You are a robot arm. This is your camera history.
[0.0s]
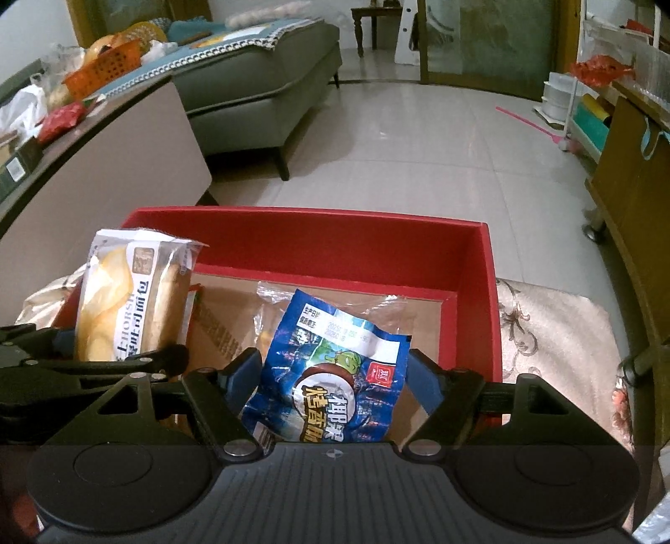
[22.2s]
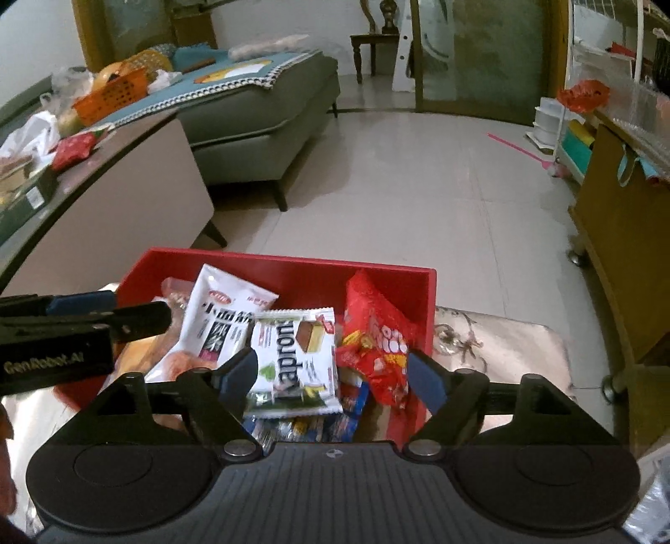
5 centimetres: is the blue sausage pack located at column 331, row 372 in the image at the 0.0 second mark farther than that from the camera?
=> Yes.
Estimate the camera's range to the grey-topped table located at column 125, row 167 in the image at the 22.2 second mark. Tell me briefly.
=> Around 43.5 centimetres.
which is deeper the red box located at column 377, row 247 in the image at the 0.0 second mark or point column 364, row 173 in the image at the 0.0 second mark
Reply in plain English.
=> point column 364, row 173 in the image at the 0.0 second mark
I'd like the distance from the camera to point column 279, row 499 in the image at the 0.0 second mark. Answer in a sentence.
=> Point column 279, row 499 in the image at the 0.0 second mark sits about 4.2 centimetres away.
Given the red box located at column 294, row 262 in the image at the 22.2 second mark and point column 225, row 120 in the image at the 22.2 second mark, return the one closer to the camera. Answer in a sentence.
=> The red box located at column 294, row 262 in the image at the 22.2 second mark is in front.
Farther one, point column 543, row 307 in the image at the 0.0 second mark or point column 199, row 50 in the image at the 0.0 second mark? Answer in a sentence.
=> The farther one is point column 199, row 50 in the image at the 0.0 second mark.
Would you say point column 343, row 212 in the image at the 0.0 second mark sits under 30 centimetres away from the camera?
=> Yes.
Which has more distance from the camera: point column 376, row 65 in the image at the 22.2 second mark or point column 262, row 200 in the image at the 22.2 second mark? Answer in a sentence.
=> Point column 376, row 65 in the image at the 22.2 second mark is further.
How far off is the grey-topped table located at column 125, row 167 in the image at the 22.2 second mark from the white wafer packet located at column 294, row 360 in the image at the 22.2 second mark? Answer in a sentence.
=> That's roughly 49.1 centimetres.
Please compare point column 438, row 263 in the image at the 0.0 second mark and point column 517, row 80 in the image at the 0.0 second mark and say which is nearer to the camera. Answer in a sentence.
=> It looks like point column 438, row 263 in the image at the 0.0 second mark is nearer.
